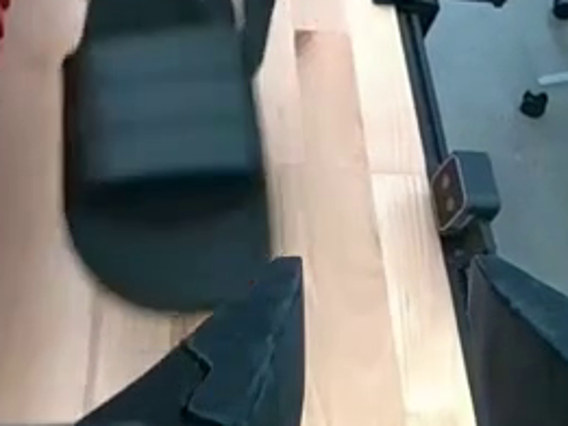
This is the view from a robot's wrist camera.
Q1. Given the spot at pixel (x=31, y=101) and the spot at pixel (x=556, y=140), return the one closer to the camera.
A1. spot at pixel (x=31, y=101)

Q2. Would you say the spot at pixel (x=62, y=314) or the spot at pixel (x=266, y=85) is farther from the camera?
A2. spot at pixel (x=266, y=85)

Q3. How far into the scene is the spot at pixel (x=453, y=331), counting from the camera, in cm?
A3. 46.6

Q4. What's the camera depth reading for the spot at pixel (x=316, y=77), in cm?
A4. 55.7

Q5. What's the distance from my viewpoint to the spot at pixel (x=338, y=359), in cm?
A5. 44.6

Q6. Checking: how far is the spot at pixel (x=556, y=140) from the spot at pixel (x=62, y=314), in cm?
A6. 148.0

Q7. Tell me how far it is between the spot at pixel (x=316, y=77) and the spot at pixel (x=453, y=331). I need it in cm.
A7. 22.5

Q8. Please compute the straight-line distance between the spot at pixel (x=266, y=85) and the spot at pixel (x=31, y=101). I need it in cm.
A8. 17.2

